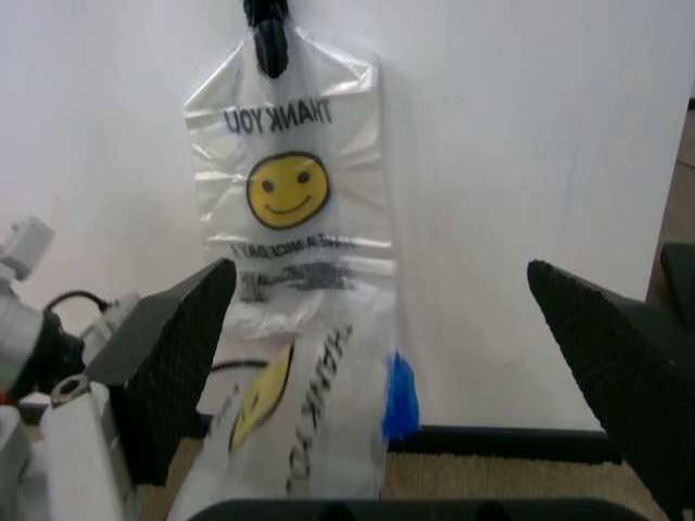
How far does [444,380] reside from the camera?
2.019ft

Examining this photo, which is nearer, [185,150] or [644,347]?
[644,347]

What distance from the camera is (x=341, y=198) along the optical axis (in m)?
0.523

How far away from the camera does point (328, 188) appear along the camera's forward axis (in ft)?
1.729

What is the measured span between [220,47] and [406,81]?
0.264m

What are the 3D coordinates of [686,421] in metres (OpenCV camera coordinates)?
(0.068, 0.024, 0.069)

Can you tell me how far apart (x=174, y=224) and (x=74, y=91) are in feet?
0.698

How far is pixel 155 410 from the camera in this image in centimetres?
7.3

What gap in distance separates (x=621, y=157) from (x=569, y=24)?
150 millimetres

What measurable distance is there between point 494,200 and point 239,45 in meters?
0.393

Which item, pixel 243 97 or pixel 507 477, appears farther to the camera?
pixel 507 477

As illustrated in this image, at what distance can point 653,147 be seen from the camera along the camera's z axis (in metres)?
0.448

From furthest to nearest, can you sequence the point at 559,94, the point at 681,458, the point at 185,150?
the point at 185,150
the point at 559,94
the point at 681,458

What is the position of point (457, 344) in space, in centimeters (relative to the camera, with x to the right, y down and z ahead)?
(19.1, 10.3, 58.7)

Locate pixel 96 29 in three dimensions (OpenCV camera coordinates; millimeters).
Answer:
(-367, -260, 519)

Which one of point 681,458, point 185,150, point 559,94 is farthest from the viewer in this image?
point 185,150

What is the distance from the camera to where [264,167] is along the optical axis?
509mm

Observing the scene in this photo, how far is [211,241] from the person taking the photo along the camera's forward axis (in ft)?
1.846

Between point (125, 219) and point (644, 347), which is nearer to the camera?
point (644, 347)

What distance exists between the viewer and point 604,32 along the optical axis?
418 mm

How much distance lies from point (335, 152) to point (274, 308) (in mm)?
221

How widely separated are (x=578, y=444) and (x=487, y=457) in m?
0.154

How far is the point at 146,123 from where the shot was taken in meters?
0.553
